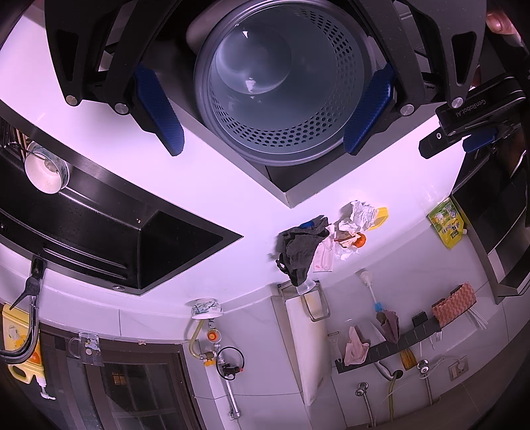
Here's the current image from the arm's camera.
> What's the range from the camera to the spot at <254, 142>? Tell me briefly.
Estimated at 32.5 cm.
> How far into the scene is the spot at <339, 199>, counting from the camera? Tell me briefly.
34.1 cm.
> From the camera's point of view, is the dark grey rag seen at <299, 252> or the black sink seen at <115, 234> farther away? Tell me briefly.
It's the black sink.
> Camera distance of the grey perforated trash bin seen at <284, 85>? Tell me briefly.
The camera is 42.3 cm from the grey perforated trash bin seen at <284, 85>.
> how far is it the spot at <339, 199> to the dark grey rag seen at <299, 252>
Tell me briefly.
Around 12.5 cm, point to point.
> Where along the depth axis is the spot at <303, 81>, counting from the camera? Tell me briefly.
It's 39.1 cm away.
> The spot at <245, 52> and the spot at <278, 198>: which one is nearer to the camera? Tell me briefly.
The spot at <278, 198> is nearer the lens.
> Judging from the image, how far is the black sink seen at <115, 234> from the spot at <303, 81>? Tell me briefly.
Roughly 64.0 cm.
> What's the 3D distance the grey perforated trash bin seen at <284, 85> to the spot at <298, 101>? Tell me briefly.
About 7.3 cm.
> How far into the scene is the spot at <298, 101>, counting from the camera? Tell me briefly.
It's 39.3 cm away.
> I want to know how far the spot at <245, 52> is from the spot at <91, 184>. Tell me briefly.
Estimated: 49.1 cm.
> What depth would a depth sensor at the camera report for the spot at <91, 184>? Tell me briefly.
It's 37.9 cm away.
